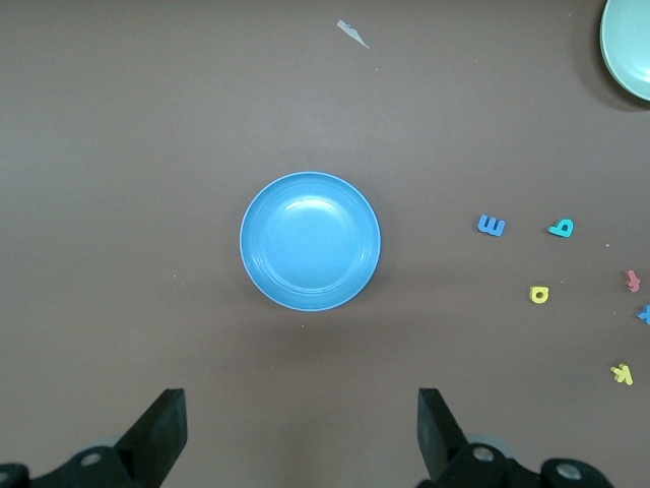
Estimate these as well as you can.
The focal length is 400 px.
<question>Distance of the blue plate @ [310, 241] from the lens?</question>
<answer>Somewhere near 571 mm.</answer>
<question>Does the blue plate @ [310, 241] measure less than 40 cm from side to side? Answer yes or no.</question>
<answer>Yes</answer>
